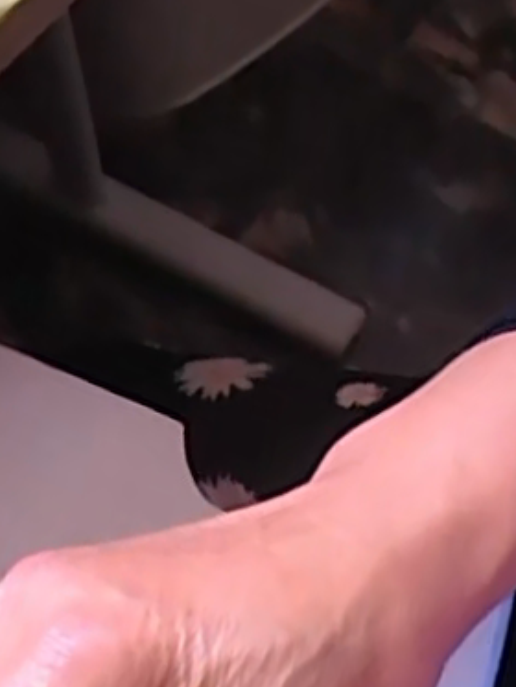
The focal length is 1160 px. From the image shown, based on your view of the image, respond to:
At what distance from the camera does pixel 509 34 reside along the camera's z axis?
1387 mm

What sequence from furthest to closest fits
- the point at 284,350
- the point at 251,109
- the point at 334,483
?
the point at 251,109, the point at 284,350, the point at 334,483

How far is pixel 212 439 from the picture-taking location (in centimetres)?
54.4

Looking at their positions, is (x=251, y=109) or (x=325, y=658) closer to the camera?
(x=325, y=658)

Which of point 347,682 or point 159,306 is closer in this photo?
point 347,682

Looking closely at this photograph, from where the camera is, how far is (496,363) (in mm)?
285

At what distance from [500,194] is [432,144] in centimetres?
10.7

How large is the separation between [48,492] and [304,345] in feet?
2.595

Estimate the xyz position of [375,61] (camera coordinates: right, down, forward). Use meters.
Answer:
(0.141, -0.341, 1.393)

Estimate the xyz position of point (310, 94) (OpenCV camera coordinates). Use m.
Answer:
(0.061, -0.291, 1.348)

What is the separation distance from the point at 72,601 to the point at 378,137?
1.165 m

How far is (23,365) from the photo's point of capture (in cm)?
40.1

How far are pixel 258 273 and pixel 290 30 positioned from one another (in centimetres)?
35.3

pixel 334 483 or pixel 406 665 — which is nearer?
pixel 406 665

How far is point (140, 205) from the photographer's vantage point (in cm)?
121.1

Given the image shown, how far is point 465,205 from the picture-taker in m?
1.257

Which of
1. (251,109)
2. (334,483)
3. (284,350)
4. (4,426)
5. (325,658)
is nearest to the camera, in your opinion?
(325,658)

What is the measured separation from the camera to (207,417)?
551mm

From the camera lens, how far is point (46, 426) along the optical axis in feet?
1.298

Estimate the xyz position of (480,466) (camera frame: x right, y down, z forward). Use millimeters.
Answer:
(48, 27, 256)

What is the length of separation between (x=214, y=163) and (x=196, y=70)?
0.369 feet

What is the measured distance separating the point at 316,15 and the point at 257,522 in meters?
1.194

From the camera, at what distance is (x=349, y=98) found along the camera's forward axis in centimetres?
136.2
